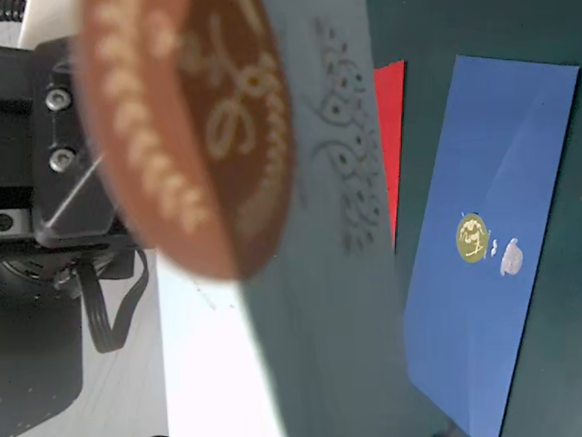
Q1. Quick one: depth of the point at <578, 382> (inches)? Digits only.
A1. 10.9

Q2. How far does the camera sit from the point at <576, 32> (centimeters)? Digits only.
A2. 28.5

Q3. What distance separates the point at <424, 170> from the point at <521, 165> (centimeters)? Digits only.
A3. 9.2

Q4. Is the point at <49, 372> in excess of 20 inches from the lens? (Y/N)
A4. N

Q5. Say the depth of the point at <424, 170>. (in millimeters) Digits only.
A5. 397

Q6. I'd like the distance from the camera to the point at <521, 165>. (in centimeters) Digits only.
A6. 31.3

